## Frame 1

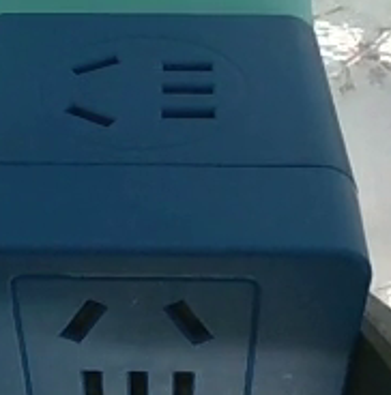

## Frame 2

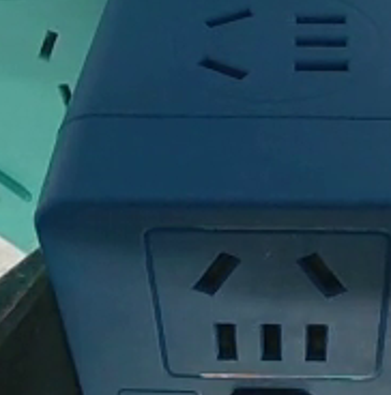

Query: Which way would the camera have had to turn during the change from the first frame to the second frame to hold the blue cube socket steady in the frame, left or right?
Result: right
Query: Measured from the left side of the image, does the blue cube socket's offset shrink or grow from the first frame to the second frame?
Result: grow
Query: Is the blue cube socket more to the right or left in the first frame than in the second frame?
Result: left
